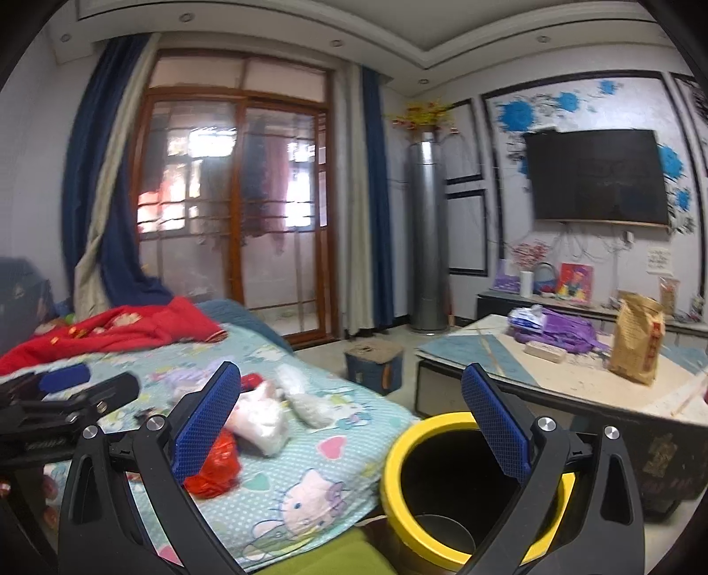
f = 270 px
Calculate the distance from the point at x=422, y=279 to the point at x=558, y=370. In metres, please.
Close to 1.818 m.
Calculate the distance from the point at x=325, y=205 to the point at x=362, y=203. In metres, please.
Close to 0.362 m.
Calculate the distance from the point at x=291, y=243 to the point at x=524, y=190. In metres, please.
Close to 2.042 m.
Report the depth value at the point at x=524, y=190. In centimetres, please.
That's 184.1 cm.
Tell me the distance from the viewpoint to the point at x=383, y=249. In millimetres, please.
Roughly 2297 mm.
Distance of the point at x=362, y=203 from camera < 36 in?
No
